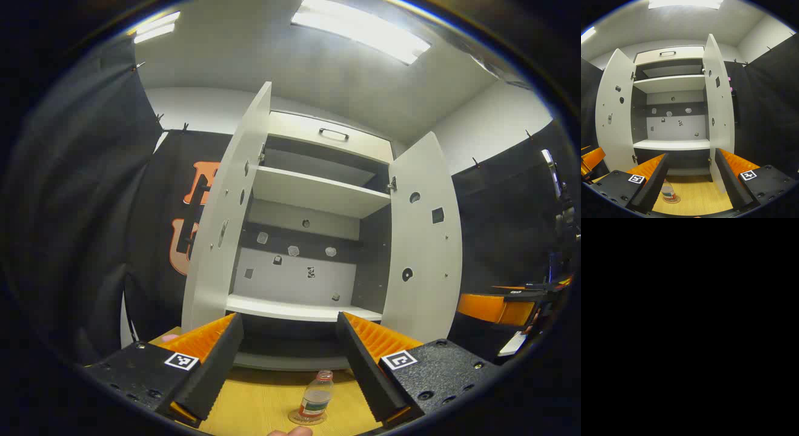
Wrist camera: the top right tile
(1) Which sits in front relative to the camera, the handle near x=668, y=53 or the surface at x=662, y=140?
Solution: the handle near x=668, y=53
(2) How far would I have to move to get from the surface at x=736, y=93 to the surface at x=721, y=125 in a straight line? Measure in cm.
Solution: approx. 89.8 cm
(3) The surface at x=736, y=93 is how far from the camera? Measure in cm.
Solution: approx. 106.2 cm
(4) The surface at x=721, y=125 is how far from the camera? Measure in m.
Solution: approx. 0.333 m
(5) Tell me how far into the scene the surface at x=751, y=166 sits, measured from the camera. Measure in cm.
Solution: approx. 7.4 cm
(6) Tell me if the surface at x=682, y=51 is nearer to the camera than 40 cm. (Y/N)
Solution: N
